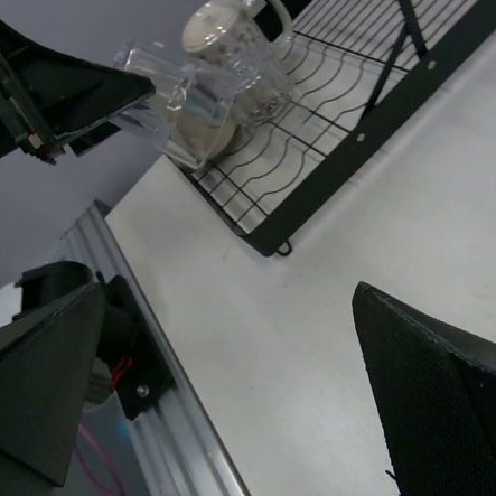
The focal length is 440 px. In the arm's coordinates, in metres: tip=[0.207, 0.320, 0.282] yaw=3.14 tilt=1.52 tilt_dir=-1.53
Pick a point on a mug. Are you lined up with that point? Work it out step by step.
Mug: pixel (222, 28)
Where the gripper would land if lowered straight down: (429, 428)
Error right in the image ≈ -0.081 m
Error up in the image ≈ 0.402 m
Image right, in the arm's axes = (cos(yaw), sin(yaw)) = (cos(3.14), sin(3.14)) = (-1.000, 0.002)
Image up, in the arm's axes = (-sin(yaw), cos(yaw)) = (-0.002, -1.000)
Move = error right × image right + error up × image up = -0.081 × (-1.000, 0.002) + 0.402 × (-0.002, -1.000) = (0.080, -0.402) m
New position = tip + move = (0.207, 0.320) + (0.080, -0.402) = (0.287, -0.082) m
Distance to move = √(0.080² + (-0.402)²) = 0.410 m
Lined up (within 0.02 m)? 0.410 ≥ 0.02, so no
